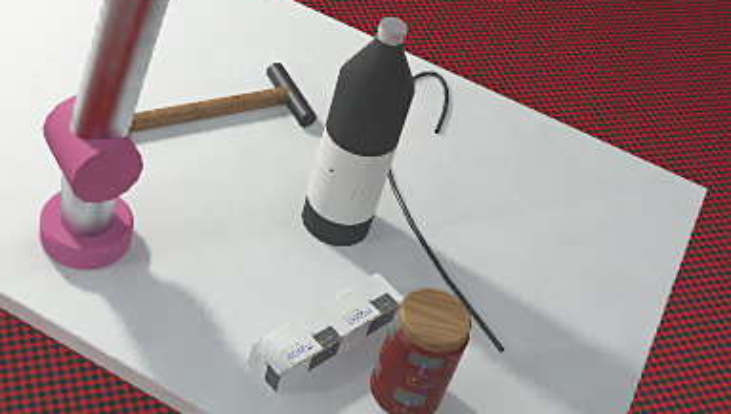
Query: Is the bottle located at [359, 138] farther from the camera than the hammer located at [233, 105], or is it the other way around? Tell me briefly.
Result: Farther: the hammer
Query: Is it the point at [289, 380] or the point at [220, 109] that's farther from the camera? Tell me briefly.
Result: Probably the point at [220, 109].
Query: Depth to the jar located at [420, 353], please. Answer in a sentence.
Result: Its depth is about 116 cm.
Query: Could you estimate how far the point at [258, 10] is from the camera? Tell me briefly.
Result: 170 cm or so.
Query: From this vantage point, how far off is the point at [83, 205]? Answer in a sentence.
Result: Its depth is about 123 cm.
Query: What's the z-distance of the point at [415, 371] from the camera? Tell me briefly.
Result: Looks like 117 cm.
